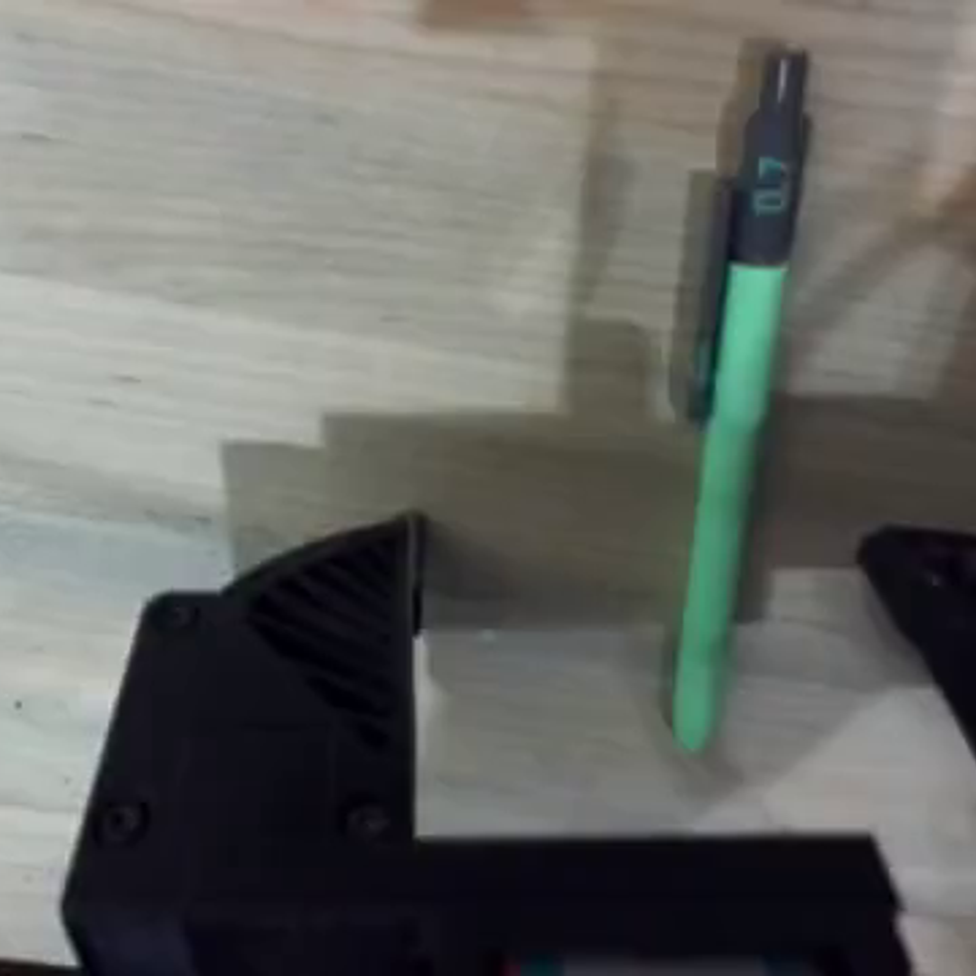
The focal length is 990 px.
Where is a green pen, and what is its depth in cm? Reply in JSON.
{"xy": [738, 351], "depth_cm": 18.4}
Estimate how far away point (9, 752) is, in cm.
23.8
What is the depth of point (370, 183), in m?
0.18
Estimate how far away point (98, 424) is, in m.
0.20
